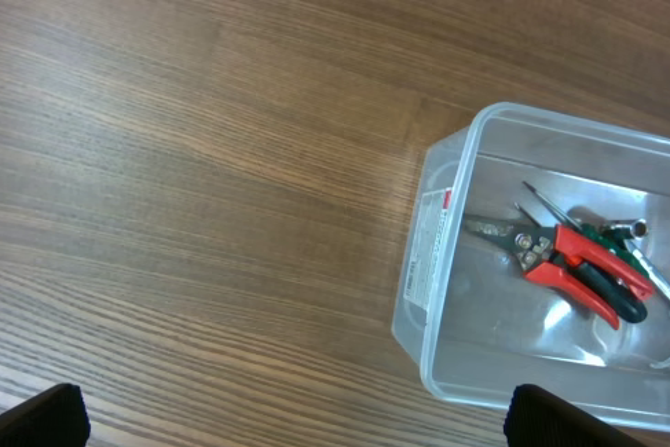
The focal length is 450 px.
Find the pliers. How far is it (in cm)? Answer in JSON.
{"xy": [564, 260], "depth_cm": 35.7}
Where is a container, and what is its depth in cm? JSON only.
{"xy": [494, 332], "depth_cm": 37.9}
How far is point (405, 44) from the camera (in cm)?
35.0
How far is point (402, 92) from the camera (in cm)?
35.3
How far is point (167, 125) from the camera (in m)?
0.335
